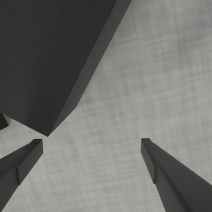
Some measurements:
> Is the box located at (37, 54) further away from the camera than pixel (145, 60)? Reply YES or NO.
NO
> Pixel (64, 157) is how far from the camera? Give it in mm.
roughly 204 mm
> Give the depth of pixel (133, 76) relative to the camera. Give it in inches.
roughly 7.2 in
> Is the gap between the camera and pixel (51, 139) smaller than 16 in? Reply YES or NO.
YES
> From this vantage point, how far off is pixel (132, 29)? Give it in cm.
roughly 17.3 cm
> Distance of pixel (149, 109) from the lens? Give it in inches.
roughly 7.4 in
